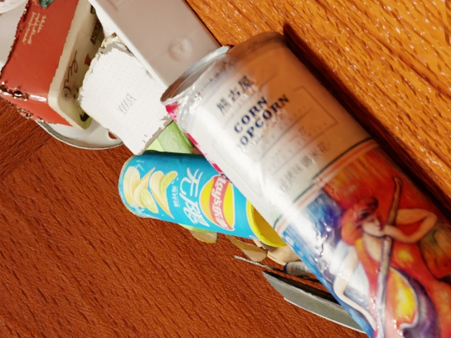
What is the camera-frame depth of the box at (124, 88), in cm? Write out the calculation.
Edges: (90, 62), (164, 128)
Actual span across the line of sight: about 8.9 cm
Span in pixels = sqrt((164 - 90)^2 + (128 - 62)^2) = 99 px
Focal length: about 760 px
Depth = focal length * actual span / span in pixels = 760 * 8.9 / 99 = 68.3 cm
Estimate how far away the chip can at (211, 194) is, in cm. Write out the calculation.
Edges: (121, 201), (281, 237)
Actual span across the line of sight: about 14.8 cm
Span in pixels = sqrt((281 - 121)^2 + (237 - 201)^2) = 164 px
Depth = focal length * actual span / span in pixels = 760 * 14.8 / 164 = 68.6 cm
